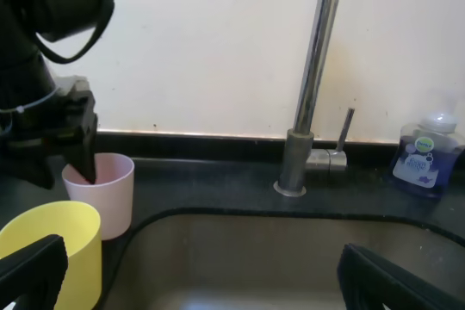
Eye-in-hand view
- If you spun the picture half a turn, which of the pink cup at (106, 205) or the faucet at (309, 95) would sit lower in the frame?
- The faucet.
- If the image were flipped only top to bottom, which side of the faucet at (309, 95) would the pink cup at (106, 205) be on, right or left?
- Left.
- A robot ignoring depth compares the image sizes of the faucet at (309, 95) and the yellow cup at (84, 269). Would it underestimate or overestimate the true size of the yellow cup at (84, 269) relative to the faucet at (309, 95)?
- Overestimate.
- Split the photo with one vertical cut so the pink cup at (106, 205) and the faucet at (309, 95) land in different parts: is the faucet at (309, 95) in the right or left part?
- Right.
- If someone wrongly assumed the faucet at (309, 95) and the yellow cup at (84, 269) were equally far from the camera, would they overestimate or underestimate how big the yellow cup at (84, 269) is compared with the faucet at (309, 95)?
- Overestimate.
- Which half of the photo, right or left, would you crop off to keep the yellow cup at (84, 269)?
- Right.
